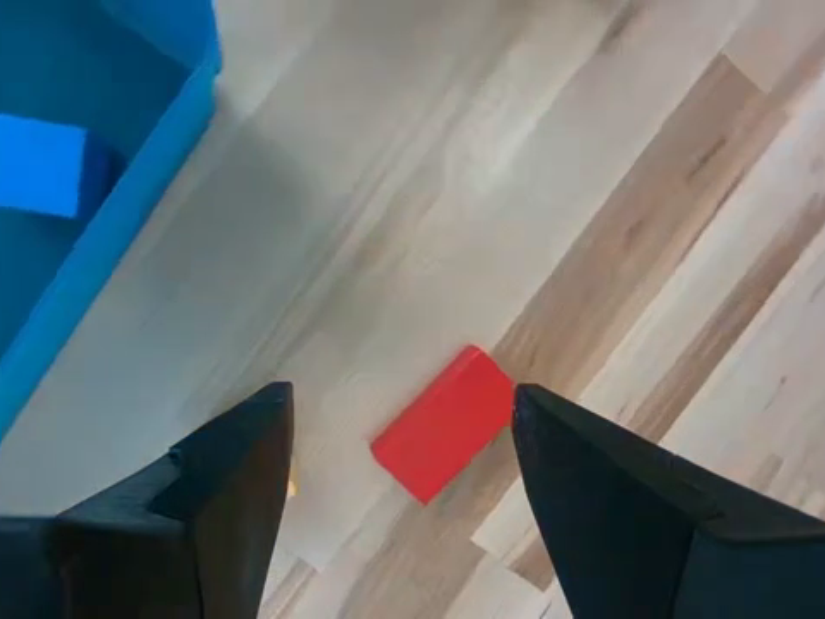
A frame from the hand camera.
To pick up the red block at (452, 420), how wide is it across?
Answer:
3.2 centimetres
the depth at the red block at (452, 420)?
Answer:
21.9 centimetres
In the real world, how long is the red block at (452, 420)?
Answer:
5.9 centimetres
